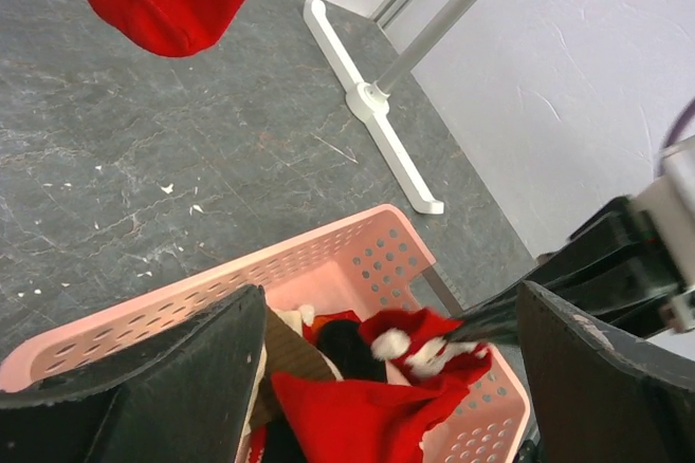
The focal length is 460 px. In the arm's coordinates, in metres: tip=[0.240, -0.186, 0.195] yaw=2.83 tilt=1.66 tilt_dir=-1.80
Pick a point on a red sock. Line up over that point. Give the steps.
Red sock: at (171, 15)
Spot straight below the gripper: (164, 460)
Gap right in the picture ≈ -0.107 m
Gap up in the picture ≈ 0.126 m
Picture right, in the arm's axes = (cos(yaw), sin(yaw)) = (cos(2.83), sin(2.83)) = (-0.952, 0.307)
Picture up, in the arm's axes = (-sin(yaw), cos(yaw)) = (-0.307, -0.952)
Move = gap right · picture right + gap up · picture up = -0.107 · (-0.952, 0.307) + 0.126 · (-0.307, -0.952) = (0.063, -0.153) m
New position = tip + move = (0.240, -0.186) + (0.063, -0.153) = (0.303, -0.339) m
Distance to move = √(0.063² + (-0.153)²) = 0.165 m
Lined up before moving (within 0.02 m)? 0.165 ≥ 0.02, so no
